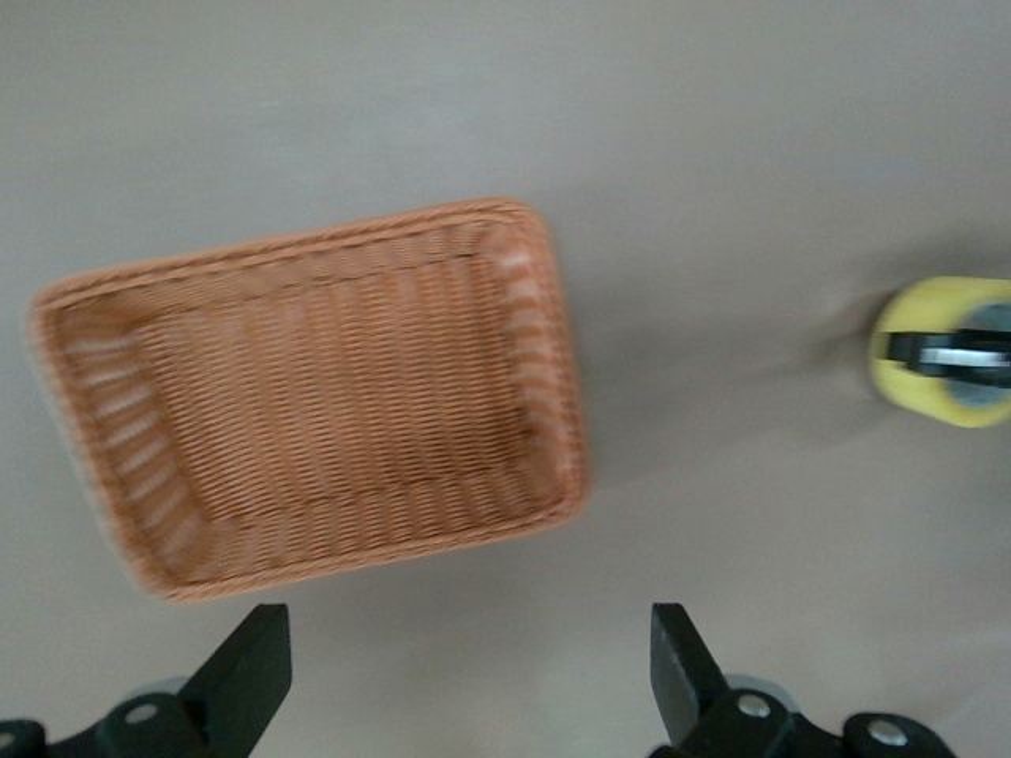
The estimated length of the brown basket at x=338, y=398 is 339 millimeters.
